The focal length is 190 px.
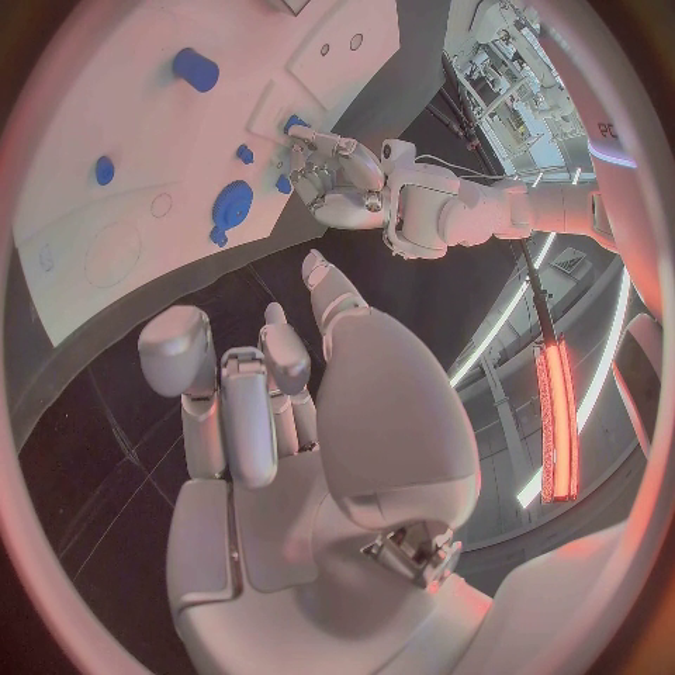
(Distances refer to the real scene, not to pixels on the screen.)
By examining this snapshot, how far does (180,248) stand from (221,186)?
0.273 feet

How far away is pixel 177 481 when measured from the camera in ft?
1.529

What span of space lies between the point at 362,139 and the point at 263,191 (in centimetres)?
28.8

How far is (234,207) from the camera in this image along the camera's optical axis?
0.680 ft

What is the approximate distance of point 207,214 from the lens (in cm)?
19.5

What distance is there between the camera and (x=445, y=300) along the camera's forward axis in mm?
1050

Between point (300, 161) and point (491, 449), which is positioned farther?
point (491, 449)

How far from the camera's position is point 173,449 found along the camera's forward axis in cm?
48.8

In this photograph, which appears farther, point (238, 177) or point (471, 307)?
point (471, 307)

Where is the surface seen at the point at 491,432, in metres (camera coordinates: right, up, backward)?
(2.339, -1.108, -2.044)

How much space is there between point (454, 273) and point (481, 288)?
0.265 m

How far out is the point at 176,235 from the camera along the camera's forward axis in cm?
17.1

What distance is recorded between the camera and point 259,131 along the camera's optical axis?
0.156 m

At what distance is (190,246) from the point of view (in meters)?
0.207

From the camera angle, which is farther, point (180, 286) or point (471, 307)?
point (471, 307)

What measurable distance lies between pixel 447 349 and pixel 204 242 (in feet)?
4.464

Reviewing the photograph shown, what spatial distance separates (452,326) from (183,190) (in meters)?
1.359

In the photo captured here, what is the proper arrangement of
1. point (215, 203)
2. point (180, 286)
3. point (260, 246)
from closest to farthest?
1. point (215, 203)
2. point (180, 286)
3. point (260, 246)

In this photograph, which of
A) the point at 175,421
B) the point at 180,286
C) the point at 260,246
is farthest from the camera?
the point at 175,421

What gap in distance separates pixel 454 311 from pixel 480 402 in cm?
218.0

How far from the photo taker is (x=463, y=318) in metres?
1.089

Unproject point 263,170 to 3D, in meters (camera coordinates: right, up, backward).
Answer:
(-0.097, 0.193, -0.224)

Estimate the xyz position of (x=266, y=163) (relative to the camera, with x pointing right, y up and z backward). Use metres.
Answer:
(-0.091, 0.197, -0.217)
